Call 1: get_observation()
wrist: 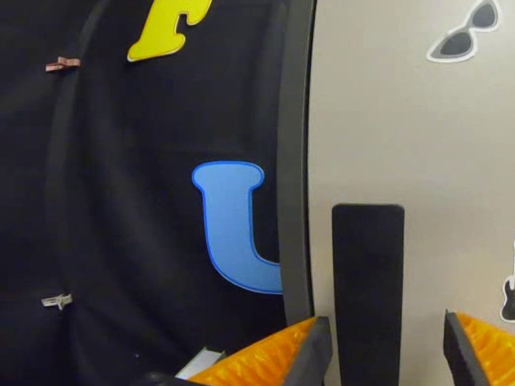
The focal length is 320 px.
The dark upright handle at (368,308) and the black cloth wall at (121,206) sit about 89 cm from each other.
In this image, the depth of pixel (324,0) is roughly 16 cm.
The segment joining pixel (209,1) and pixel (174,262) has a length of 82 cm.
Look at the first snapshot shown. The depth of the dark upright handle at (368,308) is 16 cm.
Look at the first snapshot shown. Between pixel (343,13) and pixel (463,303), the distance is 20 cm.
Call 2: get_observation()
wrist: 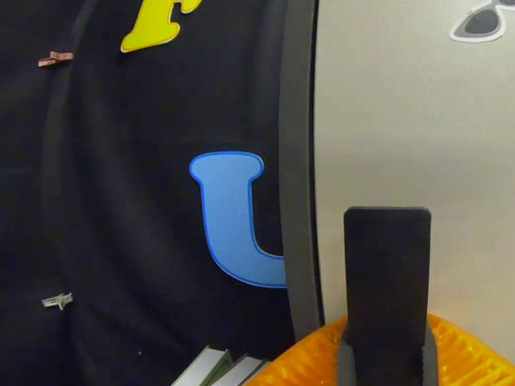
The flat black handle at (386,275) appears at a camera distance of 10 cm.
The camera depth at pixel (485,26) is 10 cm.
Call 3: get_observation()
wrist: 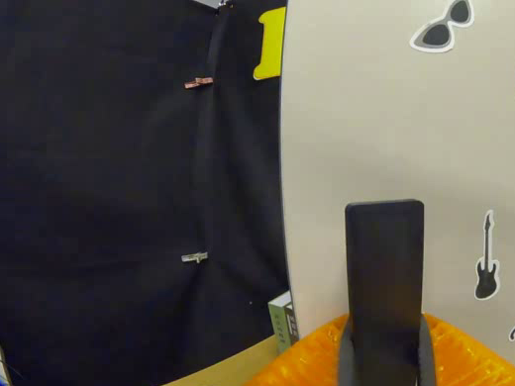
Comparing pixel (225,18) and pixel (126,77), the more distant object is pixel (225,18).
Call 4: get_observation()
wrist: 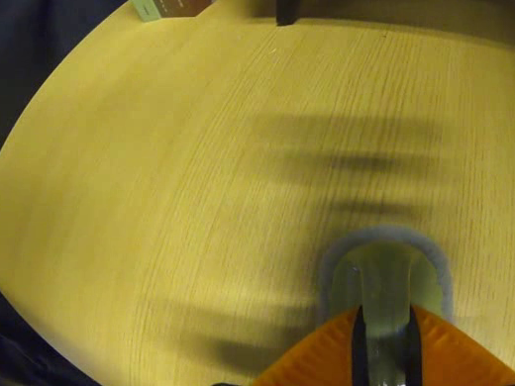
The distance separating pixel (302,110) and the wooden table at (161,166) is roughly 12 cm.
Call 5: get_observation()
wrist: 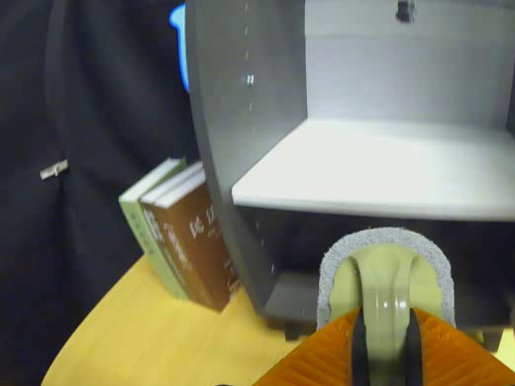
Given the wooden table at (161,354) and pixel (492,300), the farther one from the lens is the wooden table at (161,354).
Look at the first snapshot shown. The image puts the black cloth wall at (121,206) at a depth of 91 cm.
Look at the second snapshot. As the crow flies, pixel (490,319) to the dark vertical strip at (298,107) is 15 cm.
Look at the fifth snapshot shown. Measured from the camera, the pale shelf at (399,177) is 30 cm away.
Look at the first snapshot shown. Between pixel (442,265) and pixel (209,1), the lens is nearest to pixel (442,265).
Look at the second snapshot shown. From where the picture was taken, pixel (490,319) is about 12 cm away.
